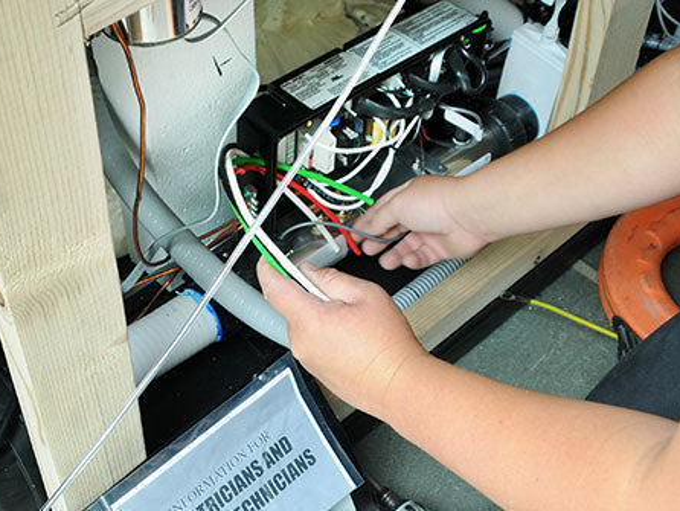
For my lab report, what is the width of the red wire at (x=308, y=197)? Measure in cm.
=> 0.7 centimetres
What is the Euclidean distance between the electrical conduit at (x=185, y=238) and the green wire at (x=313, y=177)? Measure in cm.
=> 17.7 centimetres
